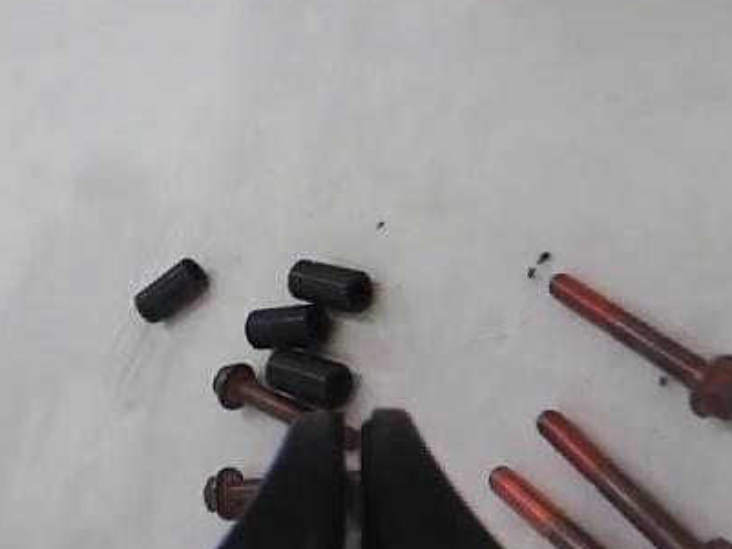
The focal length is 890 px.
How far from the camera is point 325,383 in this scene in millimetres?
344

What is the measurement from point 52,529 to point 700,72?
349mm

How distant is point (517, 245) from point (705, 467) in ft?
0.328

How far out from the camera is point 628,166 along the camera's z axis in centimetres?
31.3

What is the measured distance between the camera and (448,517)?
0.292ft

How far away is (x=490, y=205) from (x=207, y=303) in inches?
5.94

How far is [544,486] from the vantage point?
29.6 cm

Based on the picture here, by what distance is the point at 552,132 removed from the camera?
337 mm

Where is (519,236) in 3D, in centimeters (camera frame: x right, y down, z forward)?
(5.7, -1.4, 33.1)

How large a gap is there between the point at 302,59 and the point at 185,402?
0.175 meters

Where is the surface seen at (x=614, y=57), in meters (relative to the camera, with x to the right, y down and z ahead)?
(0.093, -0.081, 0.331)

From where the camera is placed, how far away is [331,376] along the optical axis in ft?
1.131

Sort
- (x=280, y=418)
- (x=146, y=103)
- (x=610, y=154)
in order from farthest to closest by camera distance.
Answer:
(x=146, y=103)
(x=280, y=418)
(x=610, y=154)

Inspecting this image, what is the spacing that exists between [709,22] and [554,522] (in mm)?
178

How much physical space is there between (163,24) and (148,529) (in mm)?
293

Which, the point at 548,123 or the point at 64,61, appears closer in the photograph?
the point at 548,123

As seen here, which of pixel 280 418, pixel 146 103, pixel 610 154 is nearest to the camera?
pixel 610 154

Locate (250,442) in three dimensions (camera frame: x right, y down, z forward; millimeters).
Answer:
(-48, 69, 378)

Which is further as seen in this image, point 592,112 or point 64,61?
point 64,61

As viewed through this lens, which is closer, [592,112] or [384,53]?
[592,112]

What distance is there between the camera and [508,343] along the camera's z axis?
1.052ft

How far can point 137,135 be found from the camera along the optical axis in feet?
1.656

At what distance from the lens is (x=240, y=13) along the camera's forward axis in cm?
48.6
